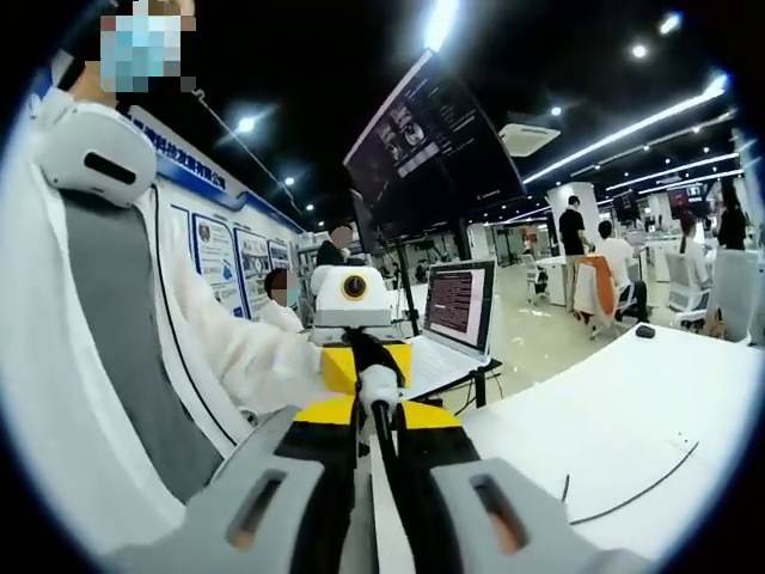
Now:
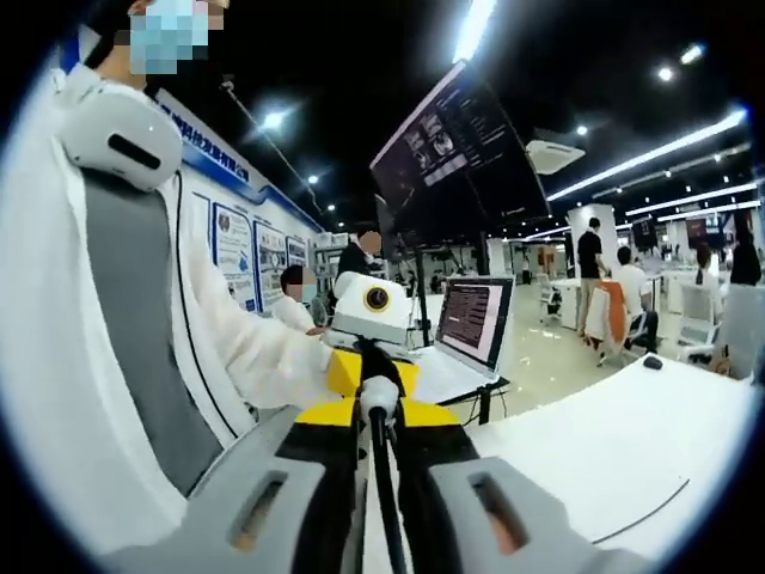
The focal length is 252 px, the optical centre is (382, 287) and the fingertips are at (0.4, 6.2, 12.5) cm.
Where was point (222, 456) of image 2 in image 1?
[223, 465]
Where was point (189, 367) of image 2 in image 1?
[181, 380]
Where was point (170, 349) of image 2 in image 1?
[160, 364]
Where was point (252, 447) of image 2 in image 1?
[251, 449]
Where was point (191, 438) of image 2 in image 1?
[190, 450]
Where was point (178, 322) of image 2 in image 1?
[166, 335]
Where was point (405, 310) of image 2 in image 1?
[390, 300]
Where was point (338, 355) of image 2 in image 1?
[329, 353]
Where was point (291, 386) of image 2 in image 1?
[287, 387]
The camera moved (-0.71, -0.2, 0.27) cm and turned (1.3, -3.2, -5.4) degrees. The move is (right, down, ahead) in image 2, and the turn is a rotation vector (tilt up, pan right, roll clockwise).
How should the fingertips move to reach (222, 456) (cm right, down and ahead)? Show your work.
In image 1: (223, 465)
Lens distortion: too large to triangulate
Depth ≈ 19.4 cm
Right of the camera ≈ -18.2 cm
Down from the camera ≈ 19.2 cm
From the fingertips = (right, down, depth) - fingertips = (-18.2, 19.2, 19.4) - (0.4, 6.2, 12.5) = (-18.6, 13.0, 6.9) cm
Between the fingers? no
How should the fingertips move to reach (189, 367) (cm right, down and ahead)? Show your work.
In image 1: (181, 380)
Lens distortion: too large to triangulate
Depth ≈ 22.3 cm
Right of the camera ≈ -23.0 cm
Down from the camera ≈ 9.6 cm
From the fingertips = (right, down, depth) - fingertips = (-23.0, 9.6, 22.3) - (0.4, 6.2, 12.5) = (-23.4, 3.4, 9.8) cm
Between the fingers? no
